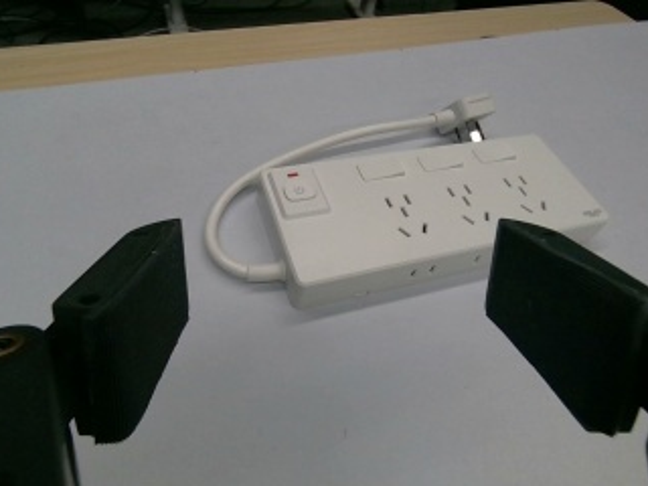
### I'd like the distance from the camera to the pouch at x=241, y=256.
I don't see the pouch anywhere in the frame.

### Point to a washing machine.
This photo doesn't show any washing machine.

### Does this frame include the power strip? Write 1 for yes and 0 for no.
1

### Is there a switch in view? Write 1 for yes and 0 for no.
1

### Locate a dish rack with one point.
I don't see the dish rack anywhere in the frame.

